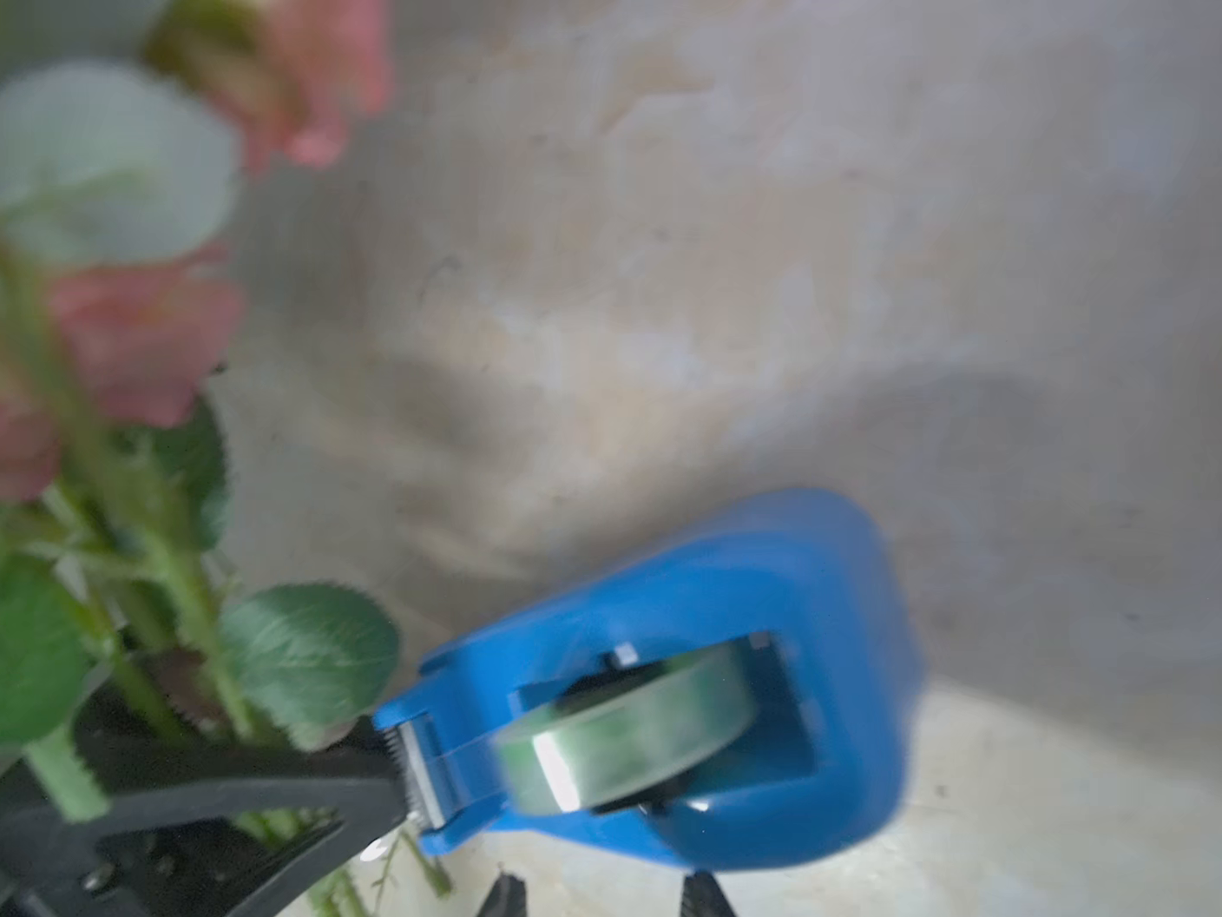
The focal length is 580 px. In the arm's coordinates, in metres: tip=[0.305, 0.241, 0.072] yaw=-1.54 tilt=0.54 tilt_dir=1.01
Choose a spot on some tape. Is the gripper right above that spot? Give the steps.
Tape: pixel (632, 740)
Going straight down, the gripper lands at: (640, 830)
Offset right in the image ≈ 0.003 m
Offset up in the image ≈ 0.021 m
Image right, in the arm's axes = (cos(yaw), sin(yaw)) = (cos(-1.54), sin(-1.54)) = (0.031, -1.000)
Image up, in the arm's axes = (-sin(yaw), cos(yaw)) = (1.000, 0.031)
Move = offset right * image right + offset up * image up = 0.003 * (0.031, -1.000) + 0.021 * (1.000, 0.031) = (0.021, -0.002) m
Target = tip + move = (0.305, 0.241) + (0.021, -0.002) = (0.326, 0.239) m
Distance to move = sqrt(0.021^2 + (-0.002)^2) = 0.021 m
Lined up (within 0.02 m)? 0.021 >= 0.02, so no
